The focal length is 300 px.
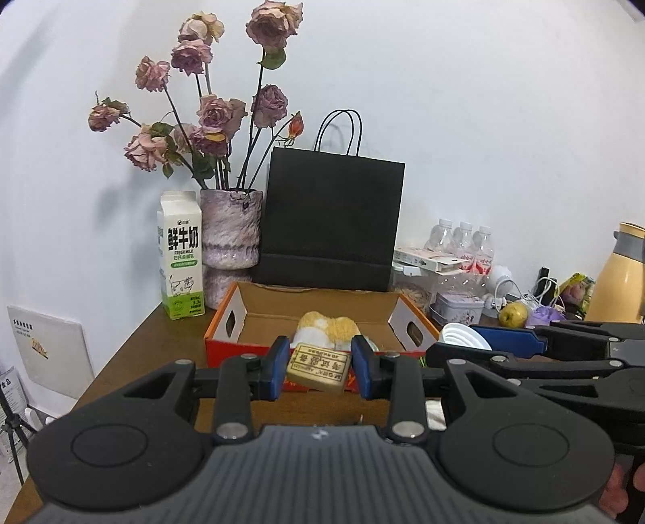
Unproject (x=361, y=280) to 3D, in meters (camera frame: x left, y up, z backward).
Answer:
(-0.079, -0.024, -0.584)

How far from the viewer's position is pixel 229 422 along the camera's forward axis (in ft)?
0.202

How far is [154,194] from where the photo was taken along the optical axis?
2.002ft

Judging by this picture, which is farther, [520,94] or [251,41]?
[520,94]

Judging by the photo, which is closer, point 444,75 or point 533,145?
point 444,75

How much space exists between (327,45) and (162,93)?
0.398 m

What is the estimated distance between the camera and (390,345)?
0.523 m

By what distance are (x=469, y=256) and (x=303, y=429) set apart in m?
0.705

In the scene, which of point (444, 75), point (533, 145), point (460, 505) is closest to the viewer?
point (460, 505)

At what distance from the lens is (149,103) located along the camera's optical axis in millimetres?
547

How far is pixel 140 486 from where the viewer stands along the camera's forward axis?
0.118 feet

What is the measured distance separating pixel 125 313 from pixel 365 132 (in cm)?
75.8

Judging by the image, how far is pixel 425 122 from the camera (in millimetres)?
620

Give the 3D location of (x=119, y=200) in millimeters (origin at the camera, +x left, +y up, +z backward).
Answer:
(492, 165, -603)

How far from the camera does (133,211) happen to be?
0.614 m

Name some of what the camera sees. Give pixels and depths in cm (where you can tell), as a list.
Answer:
- small tan block (318, 367): 14.0 cm
- milk carton (180, 267): 50.0 cm
- red cardboard box (250, 318): 56.5 cm
- black paper bag (331, 225): 55.7 cm
- yellow thermos (621, 274)

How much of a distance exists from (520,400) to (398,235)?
653 millimetres

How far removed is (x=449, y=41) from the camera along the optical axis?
0.557 meters
